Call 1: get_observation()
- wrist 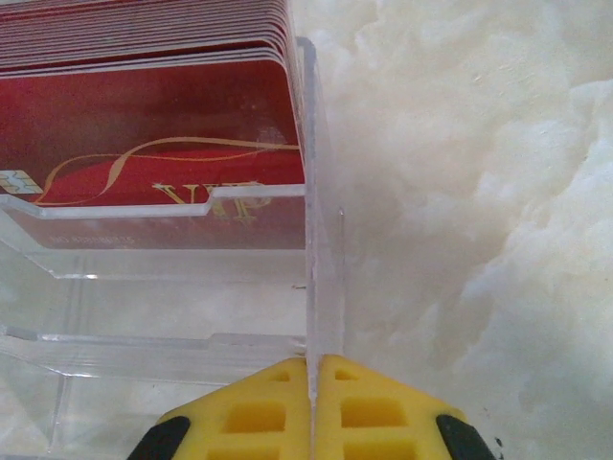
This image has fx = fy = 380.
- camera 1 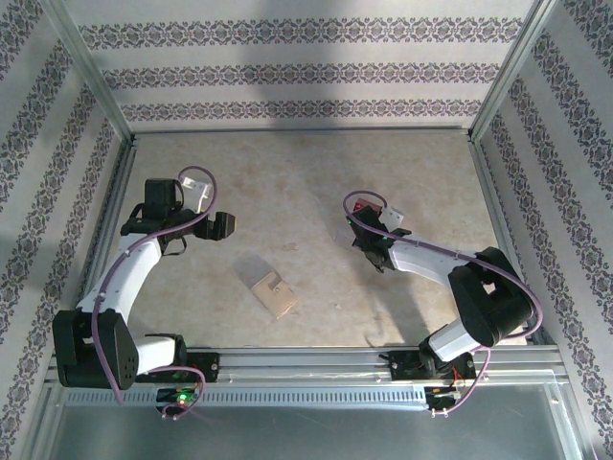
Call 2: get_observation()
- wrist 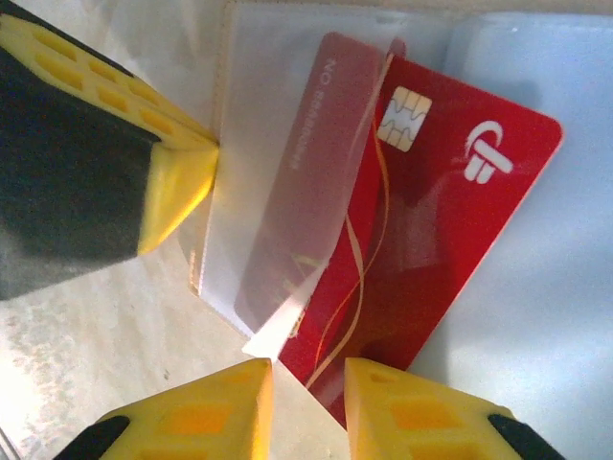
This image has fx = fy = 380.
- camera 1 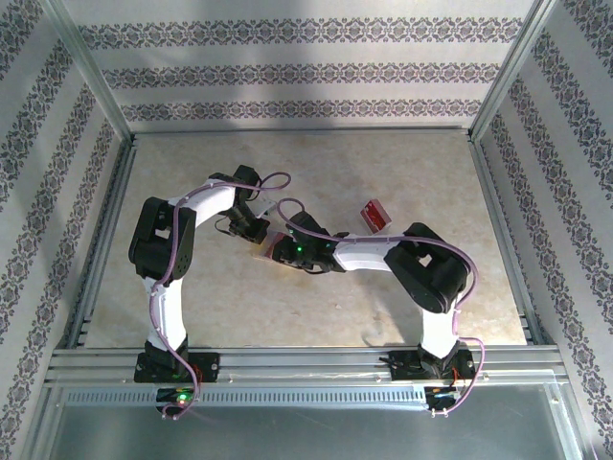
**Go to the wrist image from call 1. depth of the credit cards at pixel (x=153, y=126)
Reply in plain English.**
About 7.8 cm from the camera.

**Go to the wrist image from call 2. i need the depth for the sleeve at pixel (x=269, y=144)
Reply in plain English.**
Around 10.8 cm.

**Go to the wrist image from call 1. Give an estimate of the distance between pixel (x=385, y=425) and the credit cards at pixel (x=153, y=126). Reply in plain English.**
About 7.6 cm.

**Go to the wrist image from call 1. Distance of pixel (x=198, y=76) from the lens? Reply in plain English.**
Estimated at 6.8 cm.

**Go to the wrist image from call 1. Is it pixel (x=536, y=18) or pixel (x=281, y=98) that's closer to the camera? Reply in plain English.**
Pixel (x=281, y=98) is closer to the camera.

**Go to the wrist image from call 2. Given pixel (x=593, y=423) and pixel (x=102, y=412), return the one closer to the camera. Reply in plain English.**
Pixel (x=593, y=423), I think.

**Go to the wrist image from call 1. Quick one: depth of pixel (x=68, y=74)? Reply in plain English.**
Its depth is about 7.0 cm.

